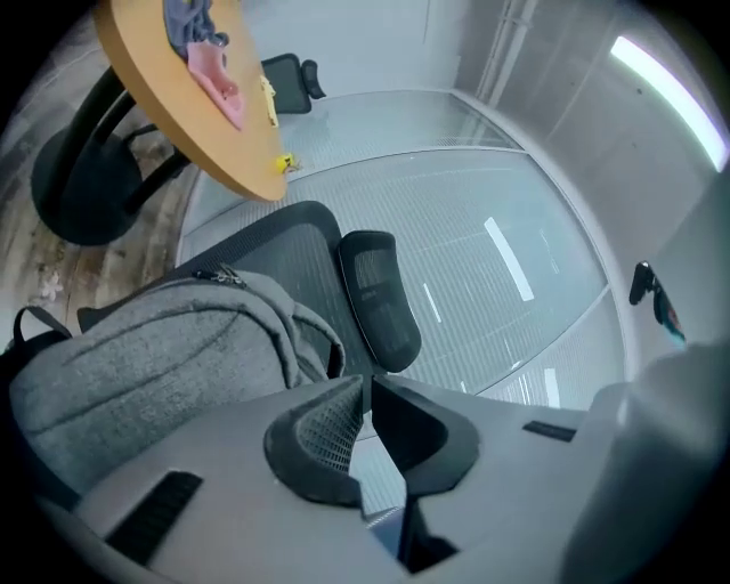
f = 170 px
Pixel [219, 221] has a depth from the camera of 65.1 cm.
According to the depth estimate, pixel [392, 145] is 76.1 cm from the camera.
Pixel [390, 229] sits 61.9 cm from the camera.
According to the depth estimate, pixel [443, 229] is 61.5 cm from the camera.
